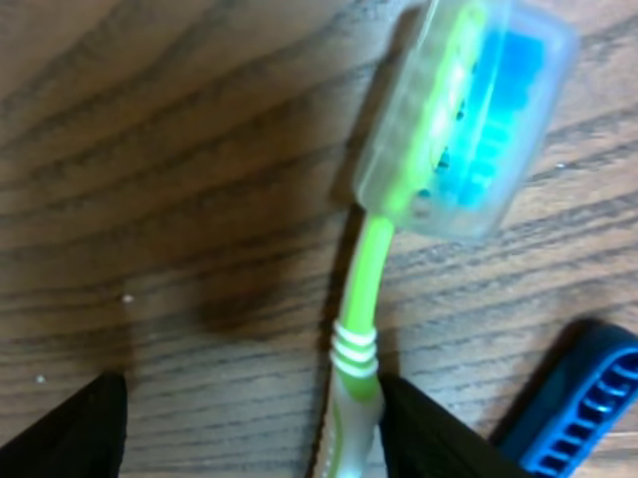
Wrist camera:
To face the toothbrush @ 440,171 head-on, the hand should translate 0.031 m to the right and 0.051 m up.
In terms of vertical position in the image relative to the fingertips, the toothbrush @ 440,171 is further up.
